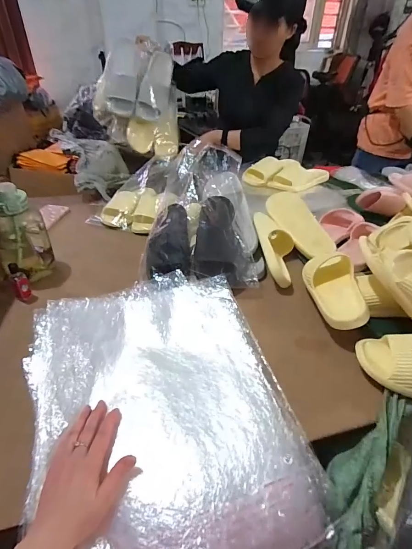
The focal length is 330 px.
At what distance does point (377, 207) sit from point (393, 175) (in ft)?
0.421

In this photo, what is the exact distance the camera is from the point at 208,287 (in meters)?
0.685

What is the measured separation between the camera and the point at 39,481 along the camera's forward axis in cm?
43.4

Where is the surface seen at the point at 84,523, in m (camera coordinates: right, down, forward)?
(-0.142, 0.292, 0.383)

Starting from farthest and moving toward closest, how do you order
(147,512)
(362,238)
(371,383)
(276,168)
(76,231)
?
(276,168) > (76,231) > (362,238) > (371,383) > (147,512)

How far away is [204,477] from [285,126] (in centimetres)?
145.6

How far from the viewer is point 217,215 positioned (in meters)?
0.809

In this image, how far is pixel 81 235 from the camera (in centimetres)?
103.2

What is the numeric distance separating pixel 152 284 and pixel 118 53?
1018 millimetres

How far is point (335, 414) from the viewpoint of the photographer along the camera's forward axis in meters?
0.534

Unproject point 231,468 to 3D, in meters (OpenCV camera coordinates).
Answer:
(0.033, 0.258, 0.435)

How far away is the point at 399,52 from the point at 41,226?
59.49 inches

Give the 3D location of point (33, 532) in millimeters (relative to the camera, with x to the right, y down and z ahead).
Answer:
(-198, 296, 374)

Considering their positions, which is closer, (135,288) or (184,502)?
(184,502)

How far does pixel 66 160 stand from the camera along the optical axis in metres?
2.326

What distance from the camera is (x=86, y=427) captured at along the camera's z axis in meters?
0.468

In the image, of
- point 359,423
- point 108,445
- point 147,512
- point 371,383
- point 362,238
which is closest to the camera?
point 147,512

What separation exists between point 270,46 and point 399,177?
70.7 centimetres

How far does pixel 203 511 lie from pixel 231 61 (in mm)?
1602

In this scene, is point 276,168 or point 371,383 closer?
point 371,383

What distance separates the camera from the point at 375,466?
19.43 inches

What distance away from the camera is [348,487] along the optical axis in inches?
19.46
